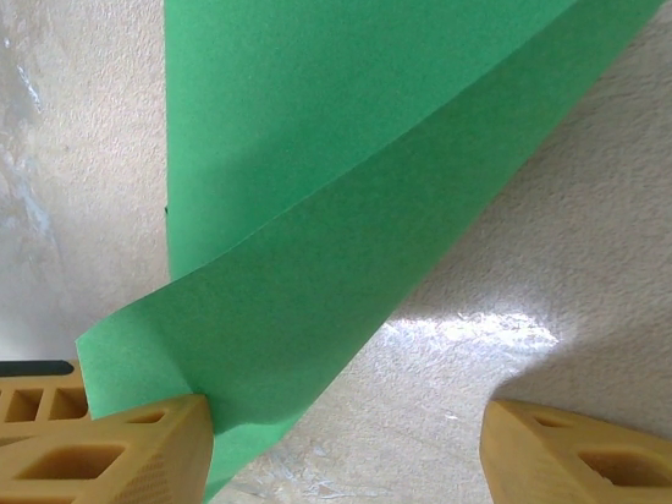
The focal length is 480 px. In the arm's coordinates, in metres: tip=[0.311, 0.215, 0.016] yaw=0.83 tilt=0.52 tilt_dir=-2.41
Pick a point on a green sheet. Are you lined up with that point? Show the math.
Green sheet: at (358, 97)
Going straight down, the gripper lands at: (378, 383)
Error right in the picture ≈ -0.002 m
Error up in the picture ≈ 0.060 m
Picture right, in the arm's axes = (cos(yaw), sin(yaw)) = (cos(0.83), sin(0.83)) = (0.675, 0.738)
Picture up, in the arm's axes = (-sin(yaw), cos(yaw)) = (-0.738, 0.675)
Move = error right × picture right + error up × picture up = -0.002 × (0.675, 0.738) + 0.060 × (-0.738, 0.675) = (-0.046, 0.039) m
Goal = tip + move = (0.311, 0.215) + (-0.046, 0.039) = (0.265, 0.254) m
Length of the move = √((-0.046)² + 0.039²) = 0.060 m
Lined up (within 0.02 m)? 0.060 ≥ 0.02, so no
